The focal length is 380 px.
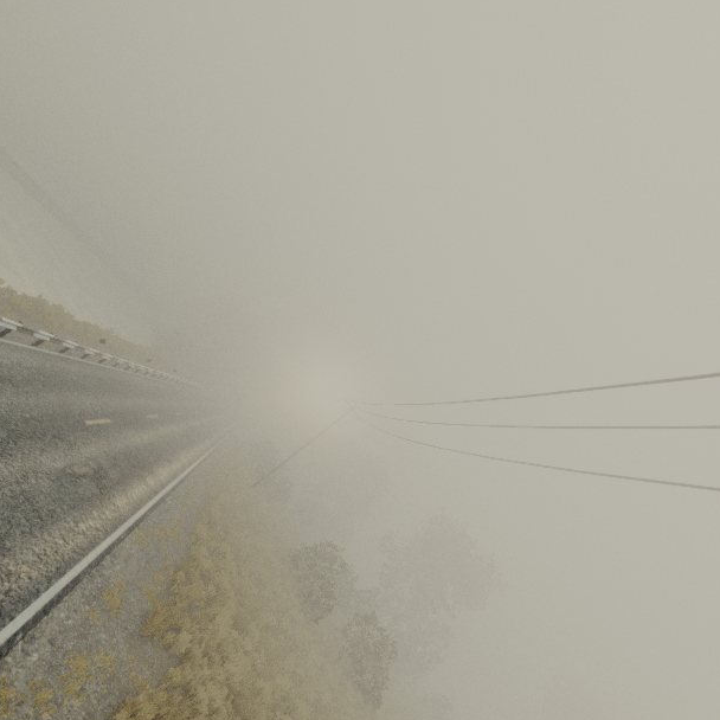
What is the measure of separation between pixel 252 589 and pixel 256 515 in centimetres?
1148

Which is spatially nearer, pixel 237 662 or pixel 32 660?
pixel 32 660

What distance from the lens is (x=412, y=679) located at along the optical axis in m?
34.8

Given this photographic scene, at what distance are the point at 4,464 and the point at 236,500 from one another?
18279 mm

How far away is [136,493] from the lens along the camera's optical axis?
13.2 metres

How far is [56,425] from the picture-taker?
11303 millimetres

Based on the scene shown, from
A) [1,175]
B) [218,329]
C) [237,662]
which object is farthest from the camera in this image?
[218,329]

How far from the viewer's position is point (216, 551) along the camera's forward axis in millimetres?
16530

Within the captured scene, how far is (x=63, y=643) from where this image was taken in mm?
6912

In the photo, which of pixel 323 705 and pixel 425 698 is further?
pixel 425 698

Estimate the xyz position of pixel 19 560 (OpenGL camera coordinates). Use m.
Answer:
(-6.29, -3.70, -6.99)

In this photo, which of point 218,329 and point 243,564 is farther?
point 218,329

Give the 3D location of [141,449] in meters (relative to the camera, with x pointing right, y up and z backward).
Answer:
(-9.43, -3.85, -16.30)

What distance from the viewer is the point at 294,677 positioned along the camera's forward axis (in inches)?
562

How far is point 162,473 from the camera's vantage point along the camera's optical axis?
16818mm

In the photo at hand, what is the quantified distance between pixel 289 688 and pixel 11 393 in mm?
13178

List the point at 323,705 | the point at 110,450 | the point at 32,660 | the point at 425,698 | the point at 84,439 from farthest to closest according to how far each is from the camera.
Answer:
the point at 425,698 > the point at 323,705 > the point at 110,450 > the point at 84,439 > the point at 32,660

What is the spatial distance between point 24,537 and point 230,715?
6.98 m

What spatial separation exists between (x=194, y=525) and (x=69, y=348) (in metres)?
9.37

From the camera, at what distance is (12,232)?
1039 inches
